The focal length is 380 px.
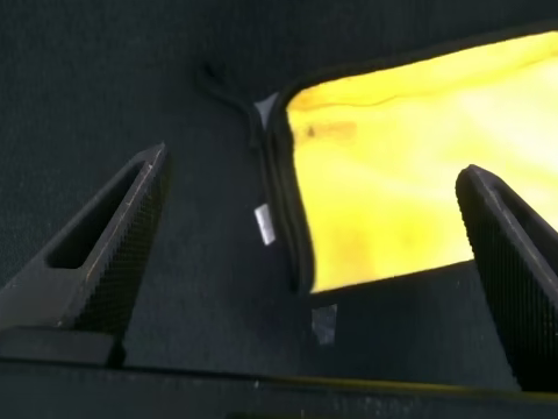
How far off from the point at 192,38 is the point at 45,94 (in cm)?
10.0

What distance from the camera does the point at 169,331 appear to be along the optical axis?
9.56 inches

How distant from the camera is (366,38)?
0.266 meters

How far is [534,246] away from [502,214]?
0.037 ft

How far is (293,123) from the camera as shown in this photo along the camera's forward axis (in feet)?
0.810

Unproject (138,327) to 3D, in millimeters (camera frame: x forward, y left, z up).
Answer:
(240, 90, -76)

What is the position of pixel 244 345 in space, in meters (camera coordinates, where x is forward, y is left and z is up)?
(0.250, 0.023, -0.090)

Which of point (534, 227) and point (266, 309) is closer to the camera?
point (534, 227)

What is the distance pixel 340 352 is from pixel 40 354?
8.94 inches

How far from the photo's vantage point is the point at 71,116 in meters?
0.236

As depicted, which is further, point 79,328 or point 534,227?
point 534,227

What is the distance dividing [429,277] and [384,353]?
2.46 inches

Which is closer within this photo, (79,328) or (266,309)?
(79,328)

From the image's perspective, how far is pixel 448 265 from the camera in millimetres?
272

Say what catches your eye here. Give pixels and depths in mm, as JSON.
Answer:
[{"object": "yellow towel", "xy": [434, 174], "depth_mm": 255}]

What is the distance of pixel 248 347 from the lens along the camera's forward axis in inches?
9.85

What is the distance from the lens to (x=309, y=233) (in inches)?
9.71

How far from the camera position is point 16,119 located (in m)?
0.232
